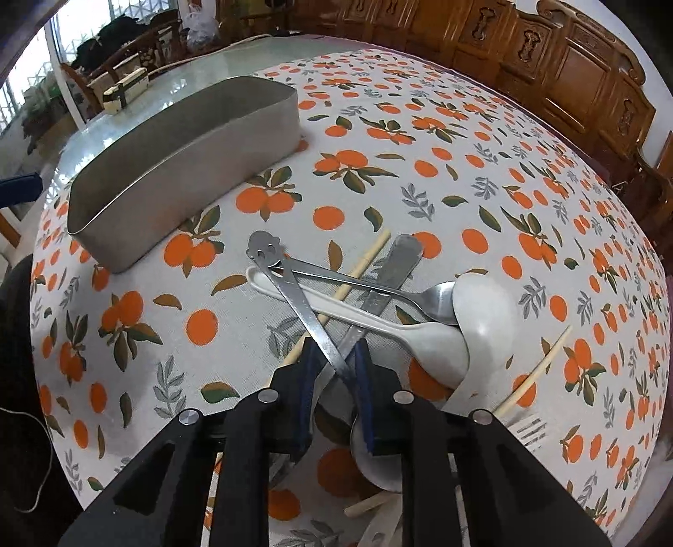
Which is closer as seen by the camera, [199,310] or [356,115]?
[199,310]

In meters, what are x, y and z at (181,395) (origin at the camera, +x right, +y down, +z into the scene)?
(-0.085, 0.062, 0.115)

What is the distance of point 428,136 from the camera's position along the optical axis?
0.23 meters

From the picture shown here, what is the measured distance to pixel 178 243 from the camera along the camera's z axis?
0.527ft

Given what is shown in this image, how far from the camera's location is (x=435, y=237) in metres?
0.17

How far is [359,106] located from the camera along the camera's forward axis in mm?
254

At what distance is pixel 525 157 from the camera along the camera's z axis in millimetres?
232

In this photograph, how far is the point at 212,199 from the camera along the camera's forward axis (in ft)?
0.58

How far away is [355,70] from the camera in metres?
0.33

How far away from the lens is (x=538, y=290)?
0.485ft

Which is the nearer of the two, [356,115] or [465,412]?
[465,412]

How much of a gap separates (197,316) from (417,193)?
0.18 metres

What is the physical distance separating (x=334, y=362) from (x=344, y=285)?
45mm

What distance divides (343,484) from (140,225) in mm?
199

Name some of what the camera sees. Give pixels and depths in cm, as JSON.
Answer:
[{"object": "metal handle", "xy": [303, 311], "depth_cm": 13.8}, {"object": "tray", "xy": [181, 168], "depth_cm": 13.6}]

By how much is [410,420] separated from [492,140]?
32.4cm

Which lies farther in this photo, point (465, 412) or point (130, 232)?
point (130, 232)

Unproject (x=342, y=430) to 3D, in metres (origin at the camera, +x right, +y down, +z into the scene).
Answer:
(0.004, 0.071, 0.112)
